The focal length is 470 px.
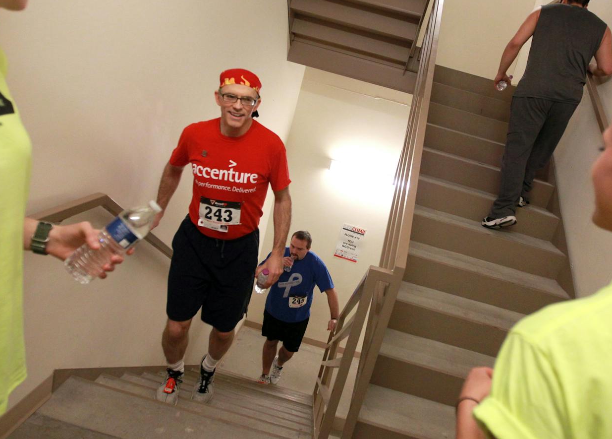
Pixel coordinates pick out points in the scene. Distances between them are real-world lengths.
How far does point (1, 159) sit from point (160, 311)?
287cm

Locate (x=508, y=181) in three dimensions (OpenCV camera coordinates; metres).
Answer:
(1.30, -0.24, 2.98)

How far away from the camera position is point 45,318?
206 cm

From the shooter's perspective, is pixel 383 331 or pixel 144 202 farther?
pixel 144 202

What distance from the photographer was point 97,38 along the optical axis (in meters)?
1.86

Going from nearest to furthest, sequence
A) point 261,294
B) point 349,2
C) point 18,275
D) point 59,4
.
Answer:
point 18,275
point 59,4
point 349,2
point 261,294

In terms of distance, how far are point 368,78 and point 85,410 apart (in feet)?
11.9

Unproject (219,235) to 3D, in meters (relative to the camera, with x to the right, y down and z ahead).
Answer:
(-0.43, 0.08, 2.40)

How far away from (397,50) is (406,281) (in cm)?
247

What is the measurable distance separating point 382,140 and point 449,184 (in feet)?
9.10

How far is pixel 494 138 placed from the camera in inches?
150

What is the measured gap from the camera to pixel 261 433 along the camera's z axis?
2.25 meters

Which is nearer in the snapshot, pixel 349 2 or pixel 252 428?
pixel 252 428

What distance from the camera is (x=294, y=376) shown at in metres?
5.75

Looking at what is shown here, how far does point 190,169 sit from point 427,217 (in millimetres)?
1633

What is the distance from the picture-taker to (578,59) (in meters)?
2.90

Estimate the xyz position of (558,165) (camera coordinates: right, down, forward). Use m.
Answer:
(1.92, -0.41, 3.52)

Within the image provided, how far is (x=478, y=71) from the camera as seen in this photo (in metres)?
5.60

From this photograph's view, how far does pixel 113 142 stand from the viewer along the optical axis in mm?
2224

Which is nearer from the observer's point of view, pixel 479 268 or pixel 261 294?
pixel 479 268

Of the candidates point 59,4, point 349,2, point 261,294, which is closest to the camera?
point 59,4

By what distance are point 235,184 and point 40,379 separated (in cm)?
119

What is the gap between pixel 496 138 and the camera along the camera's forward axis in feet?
12.5
